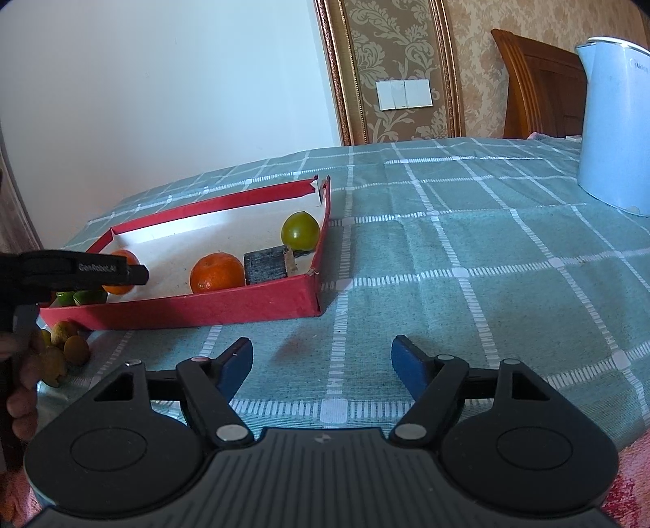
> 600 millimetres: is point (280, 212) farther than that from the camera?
No
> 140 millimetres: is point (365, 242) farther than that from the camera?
Yes
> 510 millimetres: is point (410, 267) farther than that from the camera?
No
